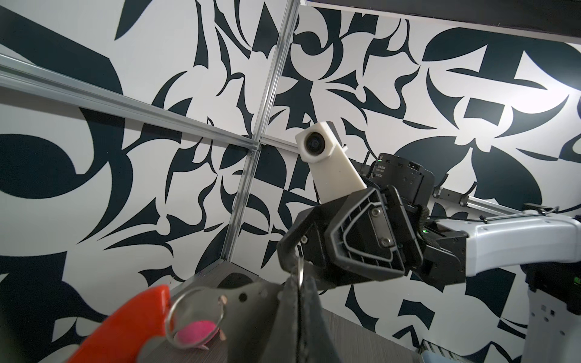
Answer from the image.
How far into the scene is pixel (x=489, y=329), counting from the camera, in cm? Roughly is fine. Spell it out.
=> sixty-two centimetres
In this picture, how far from the camera is pixel (x=227, y=259), in cm? Roughly is fine. Spell it out.
=> seventy-nine centimetres
which of pixel (x=212, y=257) and pixel (x=218, y=156) does the camera see from farther away
=> pixel (x=212, y=257)
Judging from the image, how far is pixel (x=390, y=75) from pixel (x=212, y=257), in cm? Roughly is fine. Spell it out.
=> eighty-six centimetres
What's the depth to pixel (x=480, y=80), in cm? Roughly is fine. Spell it out.
=> sixty-three centimetres
Depth to pixel (x=471, y=56), please. Measure in cm. Roughly is fine. Spell it out.
=> sixty-four centimetres
What's the camera's distance to pixel (x=390, y=75), in cm? Roughly is fine. Spell it out.
=> sixty-nine centimetres
